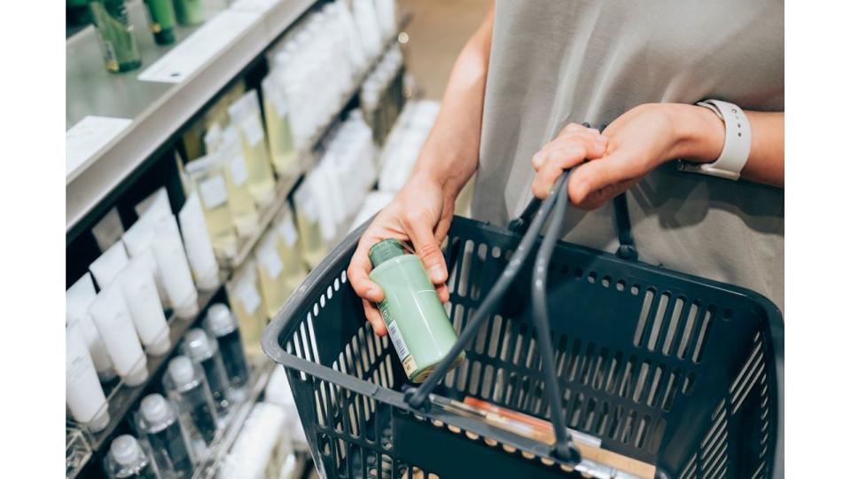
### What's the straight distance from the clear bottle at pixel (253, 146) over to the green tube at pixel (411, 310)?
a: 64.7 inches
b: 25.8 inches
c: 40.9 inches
b

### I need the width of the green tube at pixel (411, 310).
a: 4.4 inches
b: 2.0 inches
b

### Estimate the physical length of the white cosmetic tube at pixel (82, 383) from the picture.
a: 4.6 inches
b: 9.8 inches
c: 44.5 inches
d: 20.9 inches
a

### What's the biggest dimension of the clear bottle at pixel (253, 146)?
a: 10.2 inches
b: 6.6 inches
b

